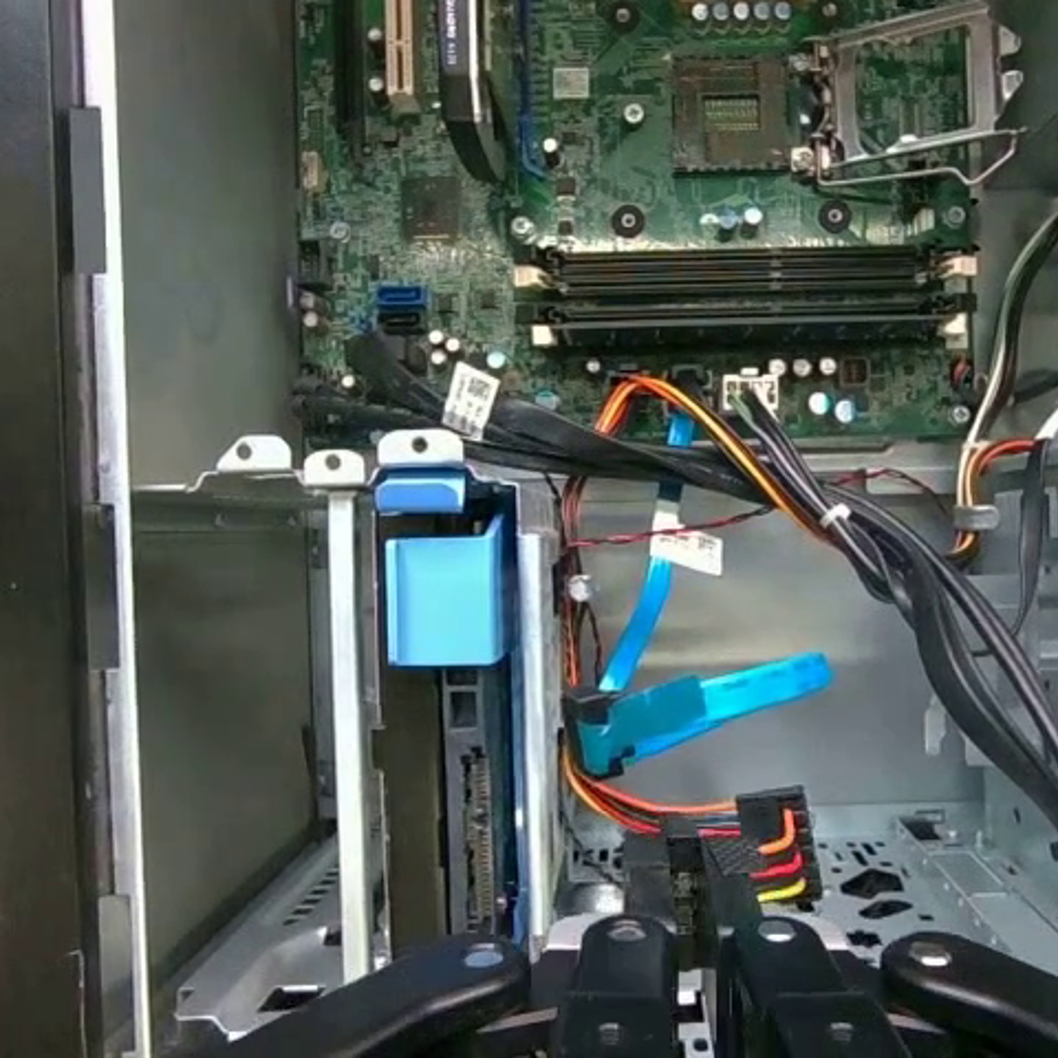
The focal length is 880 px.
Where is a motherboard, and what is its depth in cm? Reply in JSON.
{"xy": [563, 199], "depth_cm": 31.6}
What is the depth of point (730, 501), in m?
0.292
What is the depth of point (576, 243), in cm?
31.6
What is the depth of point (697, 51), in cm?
31.5
